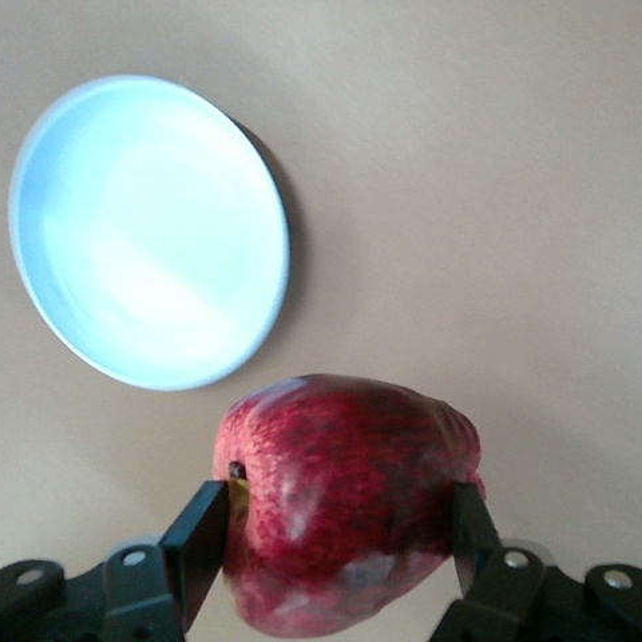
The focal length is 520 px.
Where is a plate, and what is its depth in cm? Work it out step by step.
Position in the image: (146, 213)
Edge pixels: (38, 121), (260, 343)
Apparent size = √((260 - 38)² + (343 - 121)²) = 314 px
Physical size ≈ 20.2 cm
Distance from the camera = focal length × physical size / apparent size = 520 × 20.2 / 314 = 33.5 cm
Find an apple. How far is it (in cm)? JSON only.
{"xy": [343, 467], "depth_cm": 12.4}
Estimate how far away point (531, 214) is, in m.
0.308
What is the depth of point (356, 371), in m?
0.352
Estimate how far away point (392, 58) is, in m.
0.304
